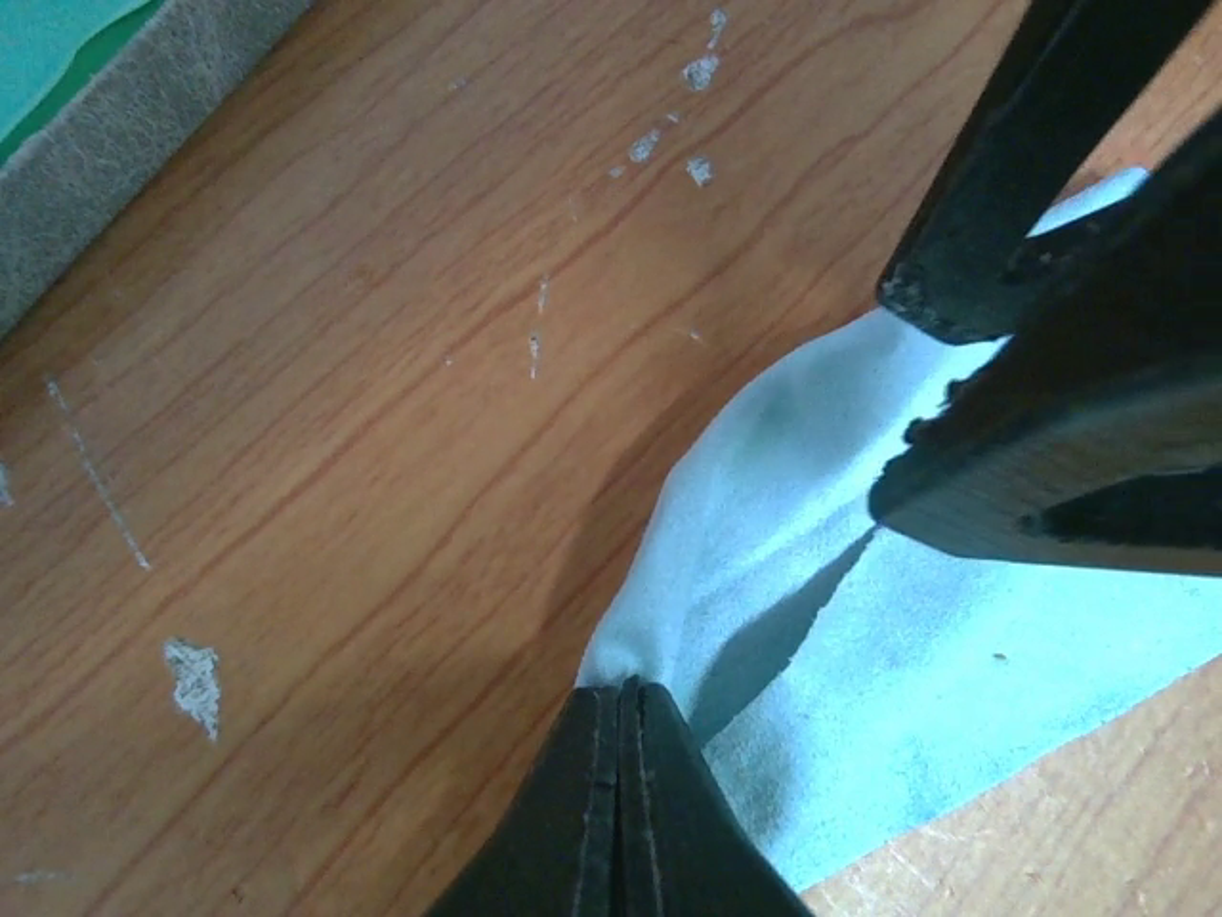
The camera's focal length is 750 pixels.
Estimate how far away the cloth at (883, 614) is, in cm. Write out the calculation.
Physical span ≈ 6.5 cm
Edges: (707, 429), (1026, 764)
Span in the image = √((1026 − 707)² + (764 − 429)²) = 463 px
Distance from the camera = focal length × physical span ÷ span in the image = 750 × 6.5 ÷ 463 = 10.5 cm
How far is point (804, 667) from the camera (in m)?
0.099
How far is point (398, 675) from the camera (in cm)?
9.8
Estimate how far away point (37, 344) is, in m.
0.100
